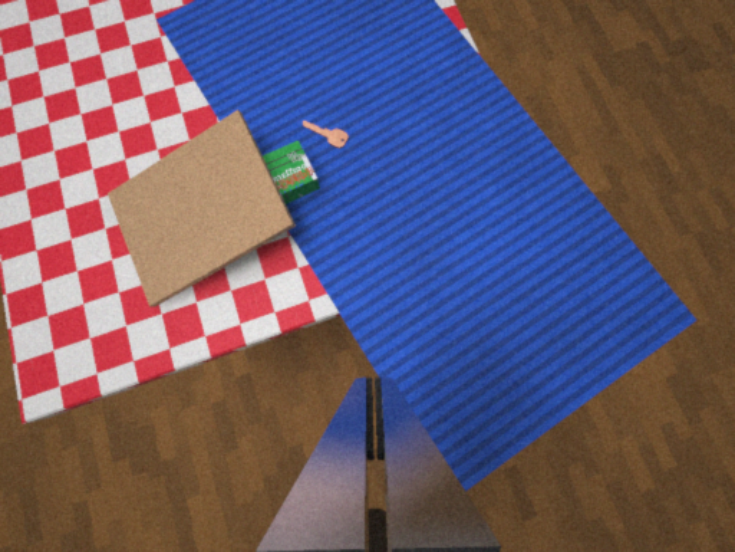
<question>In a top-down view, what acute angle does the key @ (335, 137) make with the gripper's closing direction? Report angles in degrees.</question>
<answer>29 deg</answer>
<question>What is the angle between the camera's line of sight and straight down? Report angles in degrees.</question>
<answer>11 deg</answer>
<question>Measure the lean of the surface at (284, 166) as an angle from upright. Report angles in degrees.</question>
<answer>90 deg</answer>
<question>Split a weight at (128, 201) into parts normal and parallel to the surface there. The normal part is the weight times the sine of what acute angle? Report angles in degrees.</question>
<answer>77 deg</answer>
